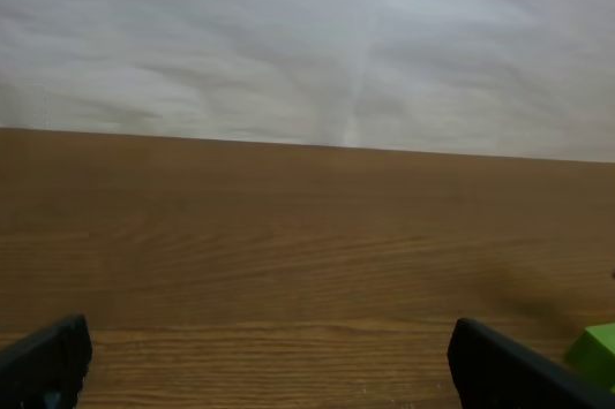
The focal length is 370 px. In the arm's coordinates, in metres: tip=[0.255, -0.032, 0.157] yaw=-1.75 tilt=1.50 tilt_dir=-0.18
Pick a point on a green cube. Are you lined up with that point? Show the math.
Green cube: pixel (602, 357)
Where the gripper would land if lowered straight down: below the picture
Error right in the picture ≈ 0.273 m
Error up in the picture ≈ 0.128 m
Picture right, in the arm's axes = (cos(yaw), sin(yaw)) = (cos(-1.75), sin(-1.75)) = (-0.178, -0.984)
Picture up, in the arm's axes = (-sin(yaw), cos(yaw)) = (0.984, -0.178)
Move = error right · picture right + error up · picture up = 0.273 · (-0.178, -0.984) + 0.128 · (0.984, -0.178) = (0.077, -0.291) m
Target = tip + move = (0.255, -0.032) + (0.077, -0.291) = (0.332, -0.323) m
Distance to move = √(0.077² + (-0.291)²) = 0.301 m
Lined up (within 0.02 m)? 0.301 ≥ 0.02, so no
